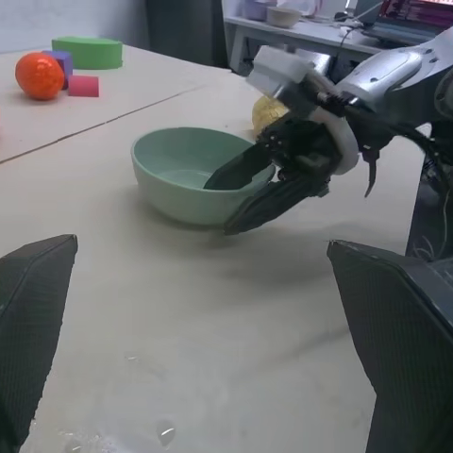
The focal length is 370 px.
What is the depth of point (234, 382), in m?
0.22
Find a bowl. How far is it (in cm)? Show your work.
Pixel: (284, 18)
Edges: (267, 15), (298, 20)
Size in pixels = sqrt((298 - 267)^2 + (20 - 15)^2) = 31 px
True size: about 10.4 cm
Distance = focal length * true size / size in pixels = 370 * 10.4 / 31 = 124.1 cm
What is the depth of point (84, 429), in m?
0.18
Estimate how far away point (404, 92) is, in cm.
26.3
